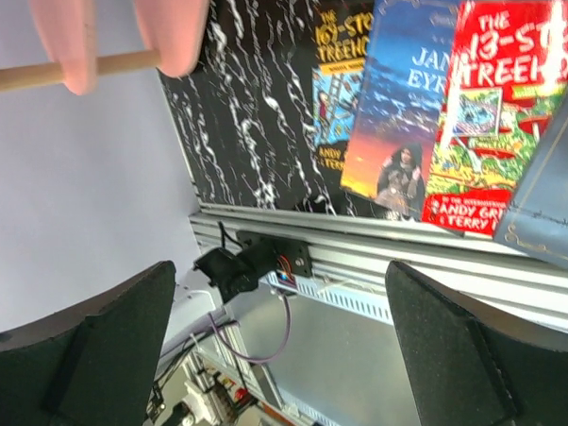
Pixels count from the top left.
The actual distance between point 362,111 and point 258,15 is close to 23 cm.
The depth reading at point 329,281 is 62 cm.
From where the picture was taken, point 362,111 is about 39 cm away.
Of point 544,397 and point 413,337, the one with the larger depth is point 413,337.
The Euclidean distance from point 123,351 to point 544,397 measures 10 cm.
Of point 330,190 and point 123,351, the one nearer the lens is point 123,351.
